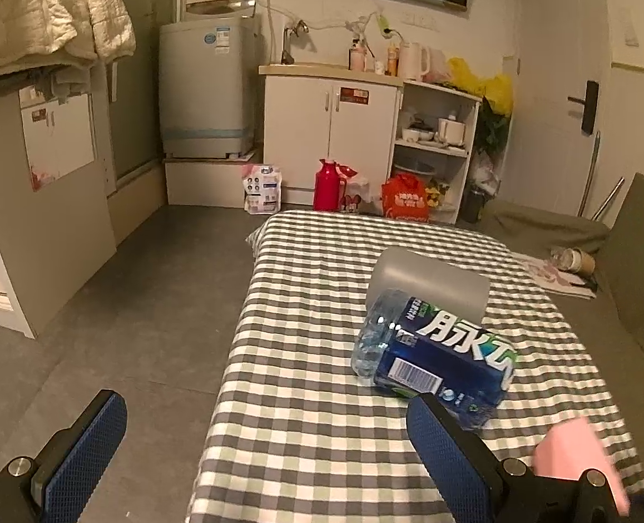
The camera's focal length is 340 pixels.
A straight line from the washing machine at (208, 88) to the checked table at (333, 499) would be 71.0 inches long.
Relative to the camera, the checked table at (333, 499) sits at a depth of 6.5 inches.
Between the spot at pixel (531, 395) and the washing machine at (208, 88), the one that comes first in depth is the spot at pixel (531, 395).
